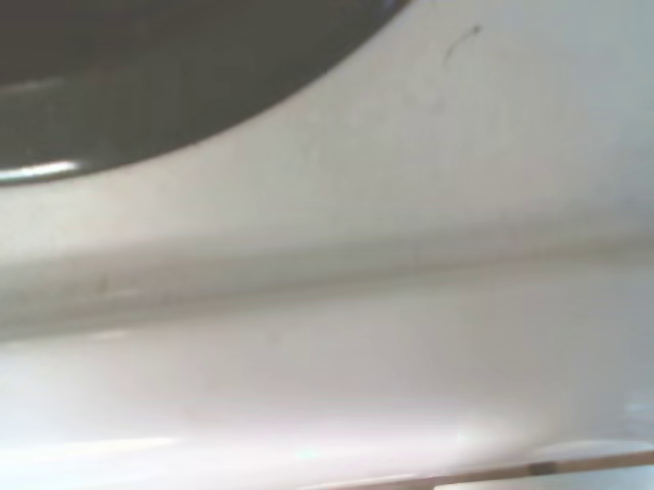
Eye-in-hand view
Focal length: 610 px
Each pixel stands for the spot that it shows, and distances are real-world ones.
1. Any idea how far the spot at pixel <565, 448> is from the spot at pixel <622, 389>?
Somewhere around 0.5 inches.
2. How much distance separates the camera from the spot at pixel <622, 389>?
Depth: 3.3 inches.
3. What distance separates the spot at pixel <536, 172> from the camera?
It's 3.5 inches away.
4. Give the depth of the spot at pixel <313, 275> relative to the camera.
That's 3.6 inches.
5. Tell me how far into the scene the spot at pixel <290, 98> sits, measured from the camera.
I'd say 3.5 inches.
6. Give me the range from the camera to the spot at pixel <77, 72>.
It's roughly 3.5 inches from the lens.
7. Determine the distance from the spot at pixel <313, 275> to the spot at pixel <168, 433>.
That's roughly 1.2 inches.
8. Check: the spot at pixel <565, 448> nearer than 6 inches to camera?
yes
